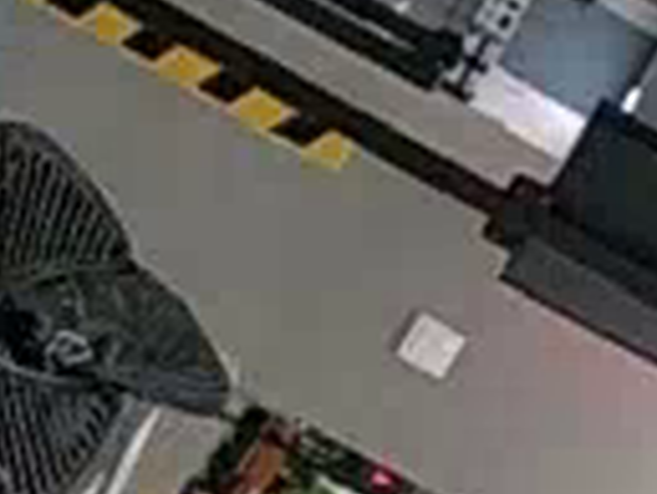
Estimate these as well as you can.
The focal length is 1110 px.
### In the actual world, the spot at pixel (466, 460) is how far from the spot at pixel (420, 338)? Give it in meters.
0.31m

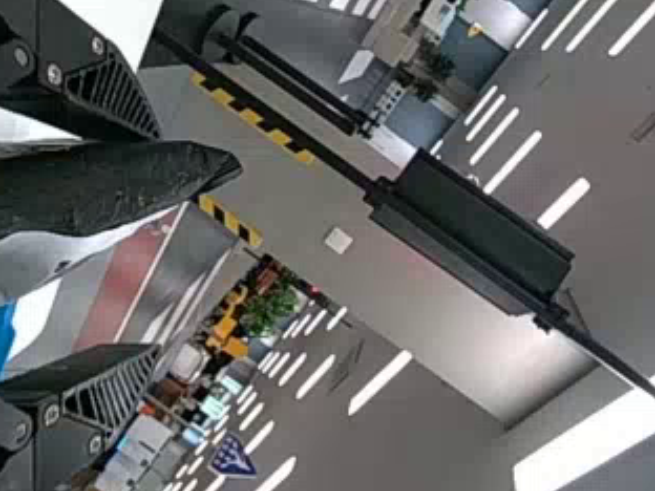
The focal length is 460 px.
### In the actual world, the spot at pixel (198, 78) is how far from the spot at pixel (303, 248)? Give it in meters.
1.05m

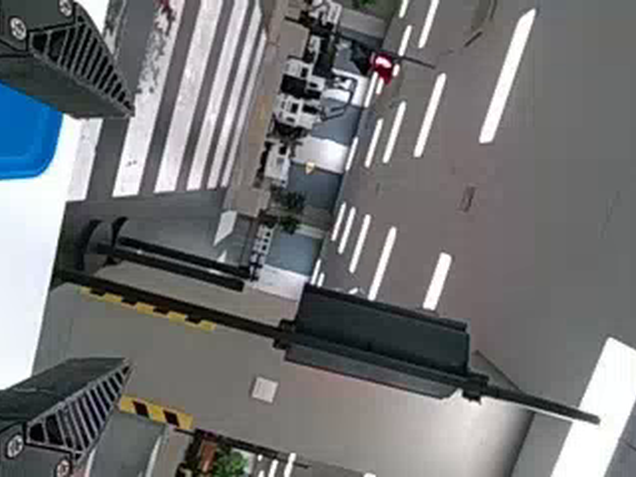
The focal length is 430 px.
### In the actual world, the spot at pixel (629, 142) is how far from the spot at pixel (613, 193)? Give it in meters.
0.29m

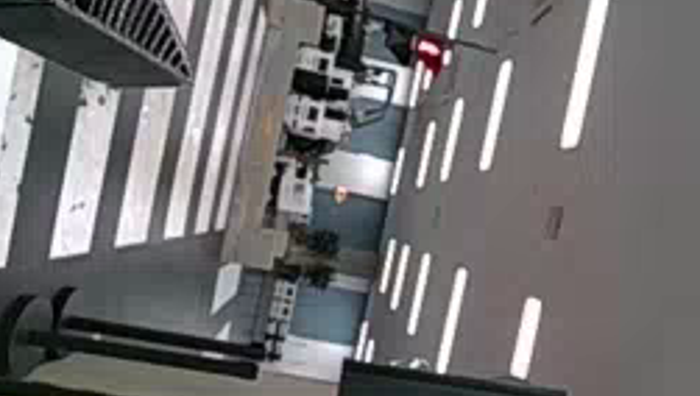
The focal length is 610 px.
### In the actual world, the spot at pixel (257, 182) is how far from the spot at pixel (199, 252)? Give it in meters.
1.61m

